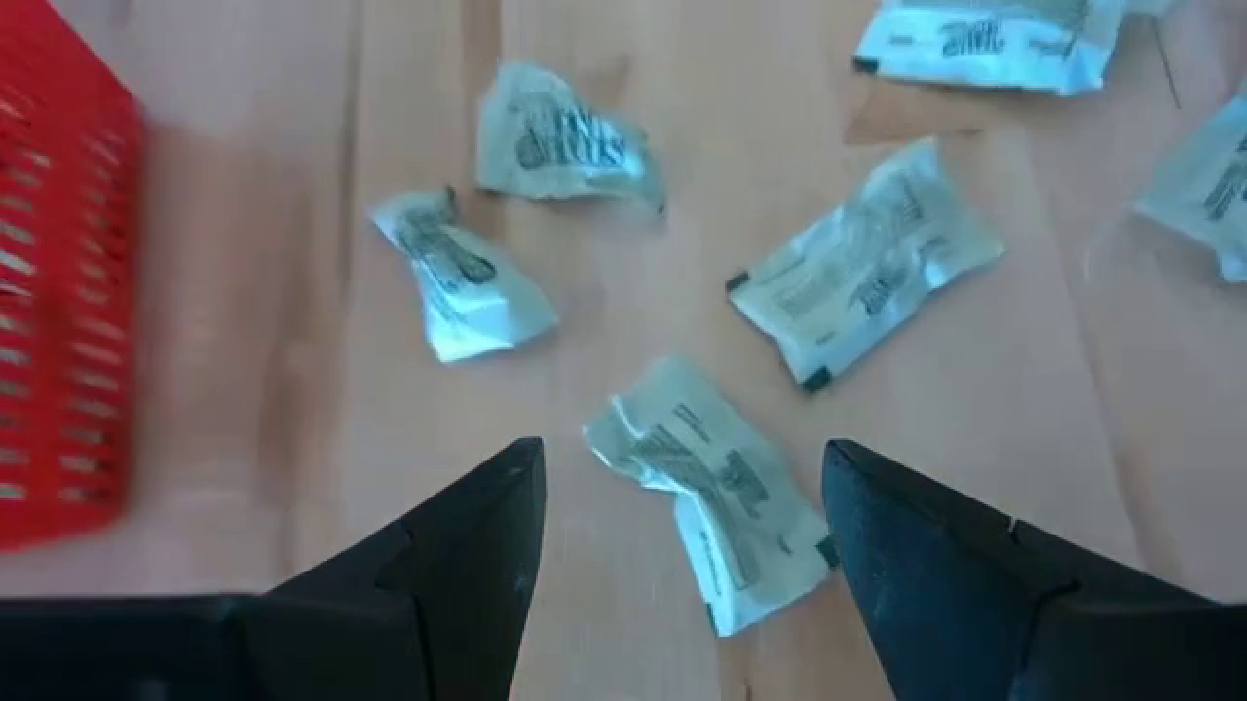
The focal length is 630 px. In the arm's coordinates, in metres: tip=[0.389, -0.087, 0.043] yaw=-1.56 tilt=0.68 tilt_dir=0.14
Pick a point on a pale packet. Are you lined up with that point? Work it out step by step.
Pale packet: at (842, 285)
Going straight down, the gripper lands at: (689, 485)
Offset right in the image ~ 0.035 m
Offset up in the image ~ 0.044 m
Image right, in the arm's axes = (cos(yaw), sin(yaw)) = (cos(-1.56), sin(-1.56)) = (0.011, -1.000)
Image up, in the arm's axes = (-sin(yaw), cos(yaw)) = (1.000, 0.011)
Move = offset right * image right + offset up * image up = 0.035 * (0.011, -1.000) + 0.044 * (1.000, 0.011) = (0.044, -0.035) m
Goal = tip + move = (0.389, -0.087) + (0.044, -0.035) = (0.433, -0.122) m
Distance to move = sqrt(0.044**2 + (-0.035)**2) = 0.056 m
Lined up (within 0.02 m)? 0.056 >= 0.02, so no
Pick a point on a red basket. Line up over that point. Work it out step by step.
Red basket: at (71, 119)
Going straight down, the gripper lands at: (689, 485)
Offset right in the image ~ -0.151 m
Offset up in the image ~ 0.090 m
Image right, in the arm's axes = (cos(yaw), sin(yaw)) = (cos(-1.56), sin(-1.56)) = (0.011, -1.000)
Image up, in the arm's axes = (-sin(yaw), cos(yaw)) = (1.000, 0.011)
Move = offset right * image right + offset up * image up = -0.151 * (0.011, -1.000) + 0.090 * (1.000, 0.011) = (0.088, 0.152) m
Goal = tip + move = (0.389, -0.087) + (0.088, 0.152) = (0.477, 0.065) m
Distance to move = sqrt(0.088**2 + 0.152**2) = 0.176 m
Lined up already (within 0.02 m)? 0.176 >= 0.02, so no
